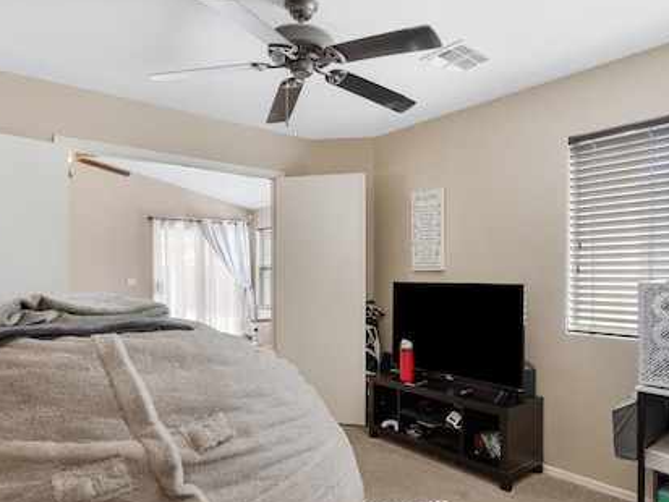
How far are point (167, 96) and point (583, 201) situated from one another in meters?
2.87

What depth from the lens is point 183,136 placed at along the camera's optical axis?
366 centimetres

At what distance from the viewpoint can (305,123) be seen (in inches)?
152

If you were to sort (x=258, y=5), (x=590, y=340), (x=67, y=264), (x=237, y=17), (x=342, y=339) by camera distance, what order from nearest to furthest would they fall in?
1. (x=237, y=17)
2. (x=258, y=5)
3. (x=590, y=340)
4. (x=67, y=264)
5. (x=342, y=339)

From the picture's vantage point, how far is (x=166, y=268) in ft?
22.5

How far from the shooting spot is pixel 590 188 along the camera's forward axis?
2710mm

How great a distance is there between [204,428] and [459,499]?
1942mm

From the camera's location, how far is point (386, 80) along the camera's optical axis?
2960 mm

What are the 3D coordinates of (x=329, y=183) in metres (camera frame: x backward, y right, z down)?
(-3.90, -0.03, -0.56)

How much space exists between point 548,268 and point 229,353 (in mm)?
2239

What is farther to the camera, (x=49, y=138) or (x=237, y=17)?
(x=49, y=138)

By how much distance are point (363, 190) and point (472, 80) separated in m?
1.27

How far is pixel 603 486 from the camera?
2.49 metres

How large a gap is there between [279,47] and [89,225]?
5.19 metres

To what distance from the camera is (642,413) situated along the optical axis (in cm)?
196

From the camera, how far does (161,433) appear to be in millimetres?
1023

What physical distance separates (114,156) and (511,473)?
336 cm

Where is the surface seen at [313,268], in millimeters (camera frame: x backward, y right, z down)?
(-3899, -168, 154)

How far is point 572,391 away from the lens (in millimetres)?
2664

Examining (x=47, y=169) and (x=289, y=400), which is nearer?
(x=289, y=400)

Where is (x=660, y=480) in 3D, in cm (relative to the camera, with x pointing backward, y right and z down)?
(-200, 153, 108)

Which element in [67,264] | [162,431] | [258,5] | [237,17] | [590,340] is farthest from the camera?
[67,264]

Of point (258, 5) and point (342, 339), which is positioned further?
point (342, 339)
